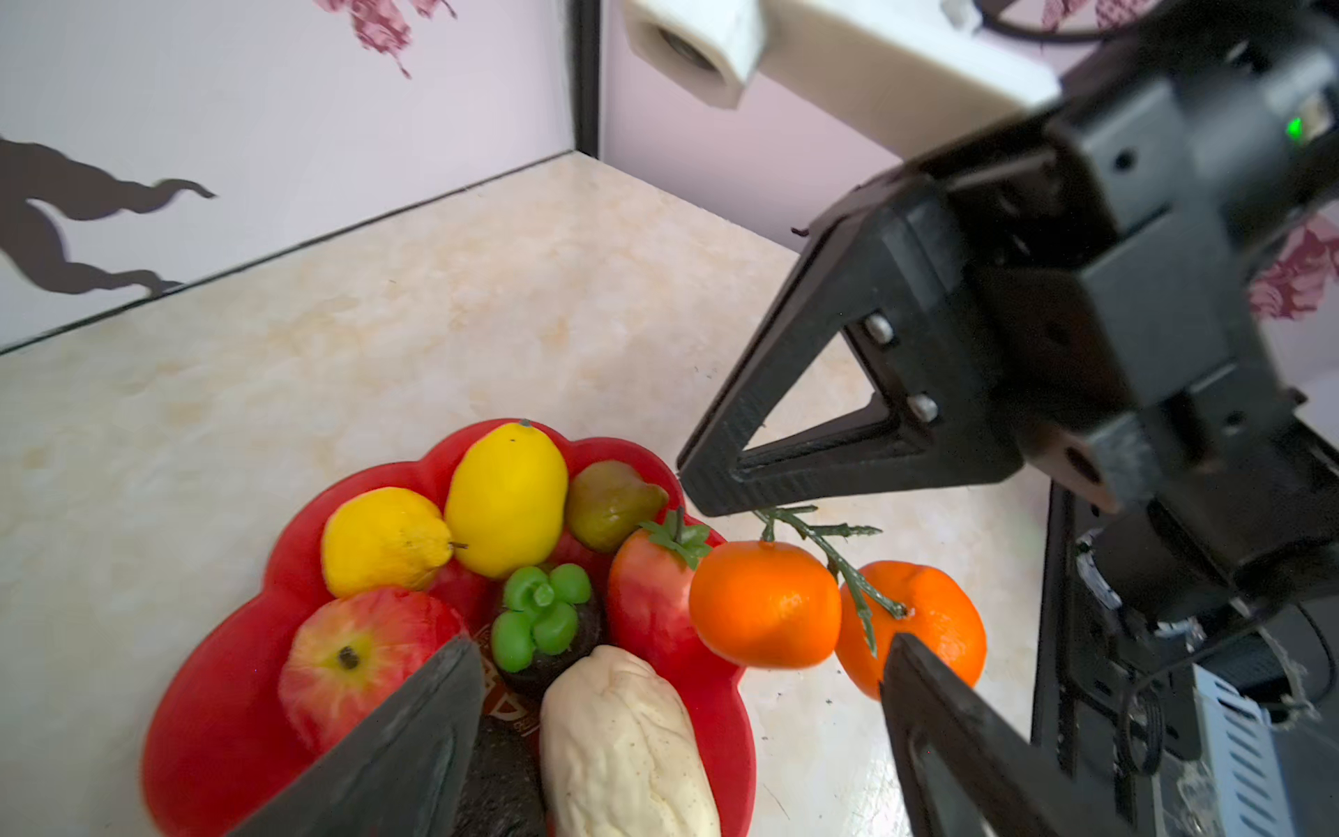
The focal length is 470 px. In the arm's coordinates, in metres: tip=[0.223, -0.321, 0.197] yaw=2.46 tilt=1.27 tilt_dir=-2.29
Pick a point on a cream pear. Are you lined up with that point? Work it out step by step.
Cream pear: at (623, 732)
Spot straight below the gripper: (636, 782)
Offset right in the picture ≈ -0.006 m
Offset up in the picture ≈ 0.014 m
Picture right, in the arm's axes = (cos(yaw), sin(yaw)) = (cos(2.46), sin(2.46)) = (-0.777, 0.630)
Picture up, in the arm's axes = (-sin(yaw), cos(yaw)) = (-0.630, -0.777)
Move = offset right * picture right + offset up * picture up = -0.006 * (-0.777, 0.630) + 0.014 * (-0.630, -0.777) = (-0.004, -0.015) m
New position = tip + move = (0.223, -0.321) + (-0.004, -0.015) = (0.219, -0.336) m
Length of the move = sqrt((-0.004)^2 + (-0.015)^2) = 0.016 m
Lined up (within 0.02 m)? 0.016 < 0.02, so yes
